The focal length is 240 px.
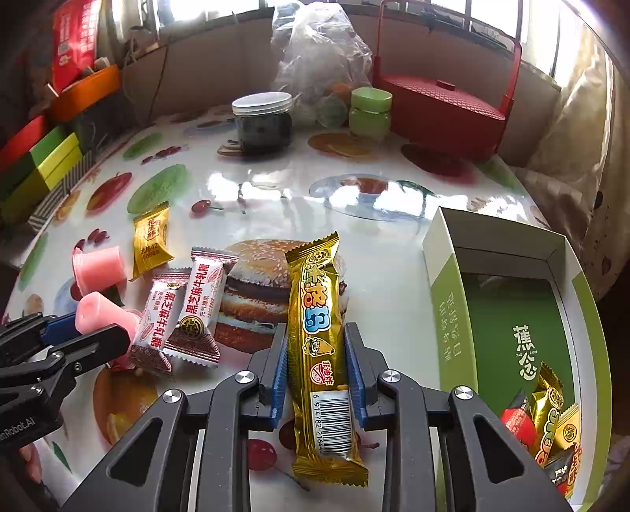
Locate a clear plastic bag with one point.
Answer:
[321,59]

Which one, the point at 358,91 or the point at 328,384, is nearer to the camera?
the point at 328,384

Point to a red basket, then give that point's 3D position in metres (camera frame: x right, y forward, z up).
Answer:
[441, 106], at (0.156, 0.218, 0.198)

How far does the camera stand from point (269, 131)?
0.785ft

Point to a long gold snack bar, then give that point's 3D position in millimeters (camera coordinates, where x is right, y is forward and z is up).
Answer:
[319, 347], at (2, 103, -35)

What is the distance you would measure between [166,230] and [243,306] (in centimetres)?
10.8

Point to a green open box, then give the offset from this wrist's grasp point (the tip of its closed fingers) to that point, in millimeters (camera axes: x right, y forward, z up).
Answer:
(508, 311), offset (135, -1, 6)

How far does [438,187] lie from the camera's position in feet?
0.699

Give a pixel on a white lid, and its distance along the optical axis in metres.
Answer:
(262, 101), 0.220 metres

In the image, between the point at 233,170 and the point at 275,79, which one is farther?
the point at 275,79

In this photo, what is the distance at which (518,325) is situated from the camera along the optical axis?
0.396ft

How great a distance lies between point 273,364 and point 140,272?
126 millimetres

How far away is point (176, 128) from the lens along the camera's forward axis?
346 mm

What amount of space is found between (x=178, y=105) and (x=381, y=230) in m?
0.572

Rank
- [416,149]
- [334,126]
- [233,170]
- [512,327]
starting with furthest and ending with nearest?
[334,126] → [416,149] → [233,170] → [512,327]

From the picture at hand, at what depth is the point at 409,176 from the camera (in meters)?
0.222

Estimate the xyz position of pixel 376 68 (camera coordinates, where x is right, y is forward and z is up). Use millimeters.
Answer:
(94, 266, 303)

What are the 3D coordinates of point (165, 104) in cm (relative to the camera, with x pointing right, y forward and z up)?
(-36.5, 40.9, 40.2)

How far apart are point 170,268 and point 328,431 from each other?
0.151 m

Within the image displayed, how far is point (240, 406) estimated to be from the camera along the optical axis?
2.58 inches

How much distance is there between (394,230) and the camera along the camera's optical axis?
0.176 meters

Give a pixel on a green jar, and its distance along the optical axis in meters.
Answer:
[370,108], 0.235 meters

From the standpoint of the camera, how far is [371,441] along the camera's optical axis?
94mm
